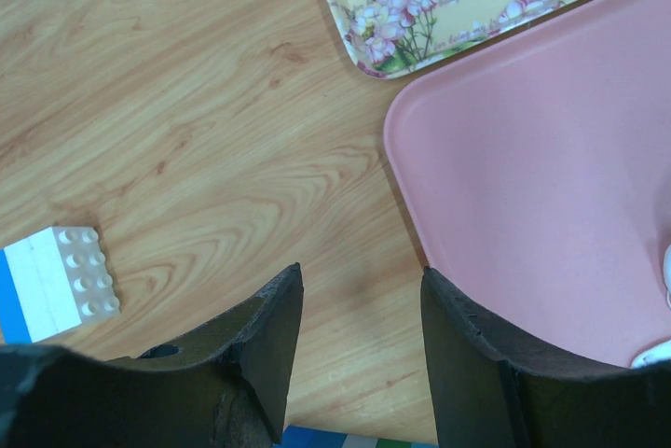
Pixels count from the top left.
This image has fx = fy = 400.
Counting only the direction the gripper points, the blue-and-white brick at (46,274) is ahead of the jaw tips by 0.051 m.
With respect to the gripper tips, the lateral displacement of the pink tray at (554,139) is 0.106 m right.
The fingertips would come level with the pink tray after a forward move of 0.099 m.
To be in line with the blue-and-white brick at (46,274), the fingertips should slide 0.196 m left.
